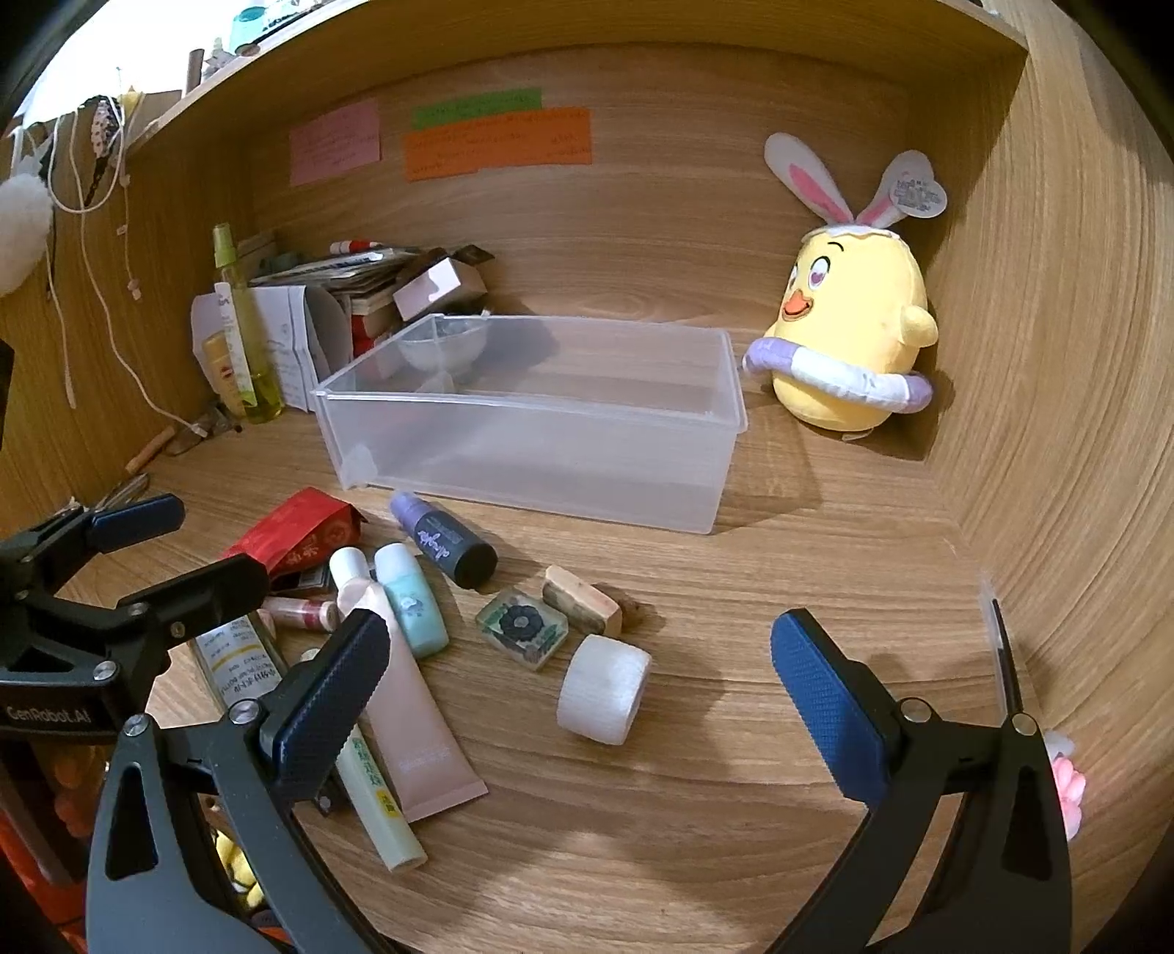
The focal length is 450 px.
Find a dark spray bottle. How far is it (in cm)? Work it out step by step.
Position in the image: (445, 540)
Edges: (426, 556), (455, 518)
Apparent size = sqrt((455 - 426)**2 + (556 - 518)**2) = 48 px
Real size ~ 2.5 cm
Distance = focal length * real size / apparent size = 450 * 2.5 / 48 = 23.4 cm
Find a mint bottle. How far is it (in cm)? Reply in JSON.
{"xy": [412, 602], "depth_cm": 20.1}
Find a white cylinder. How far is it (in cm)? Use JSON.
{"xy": [606, 690], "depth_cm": 14.6}
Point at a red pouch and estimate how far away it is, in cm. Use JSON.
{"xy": [294, 536], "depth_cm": 21.4}
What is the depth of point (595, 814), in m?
0.134
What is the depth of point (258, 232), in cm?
44.1
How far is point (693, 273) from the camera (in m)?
0.410
